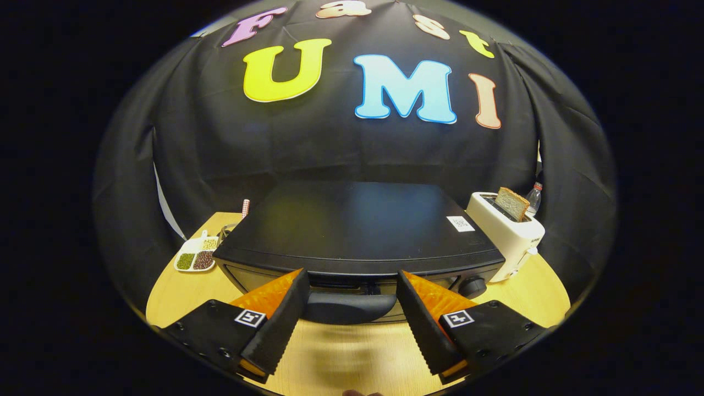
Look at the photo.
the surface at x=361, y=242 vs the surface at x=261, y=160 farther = The surface at x=261, y=160
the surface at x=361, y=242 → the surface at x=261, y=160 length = 19.1 inches
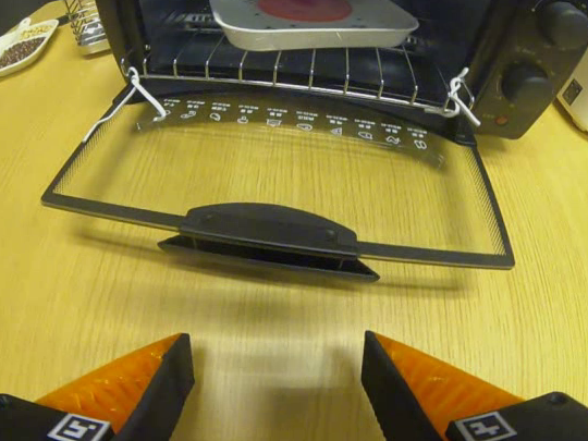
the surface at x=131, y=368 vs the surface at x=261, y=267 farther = The surface at x=261, y=267
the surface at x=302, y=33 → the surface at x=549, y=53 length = 6.9 inches
